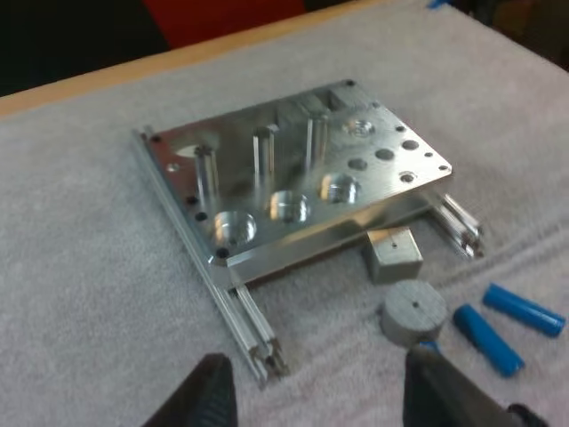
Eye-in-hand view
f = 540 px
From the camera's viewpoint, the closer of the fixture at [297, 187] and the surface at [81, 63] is the fixture at [297, 187].
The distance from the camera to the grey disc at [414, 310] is 17.0 inches.
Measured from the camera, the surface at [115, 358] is 16.9 inches away.
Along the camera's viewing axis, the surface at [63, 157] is 23.3 inches out.
